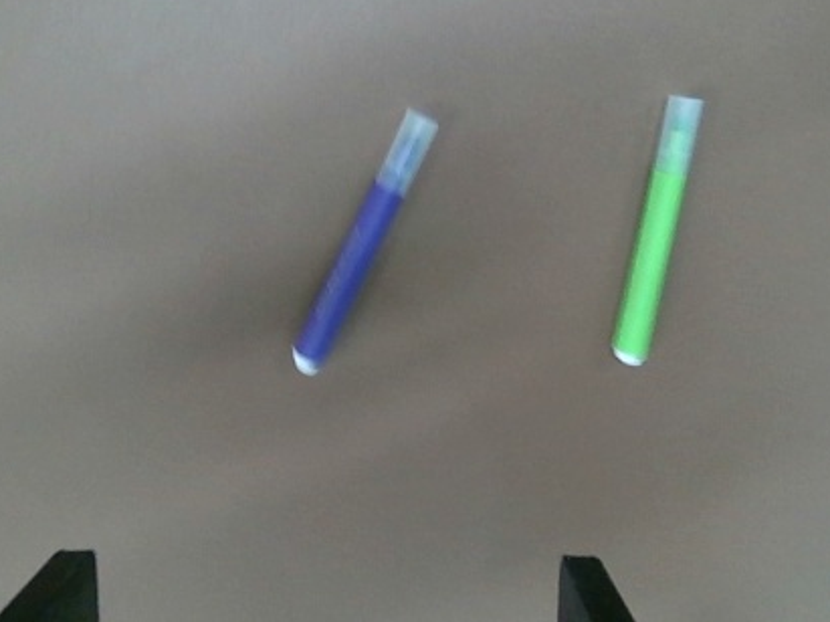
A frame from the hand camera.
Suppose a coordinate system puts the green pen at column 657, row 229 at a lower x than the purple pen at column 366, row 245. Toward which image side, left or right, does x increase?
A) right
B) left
B) left

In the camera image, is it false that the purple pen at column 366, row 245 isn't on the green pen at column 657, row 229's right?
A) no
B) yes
A) no

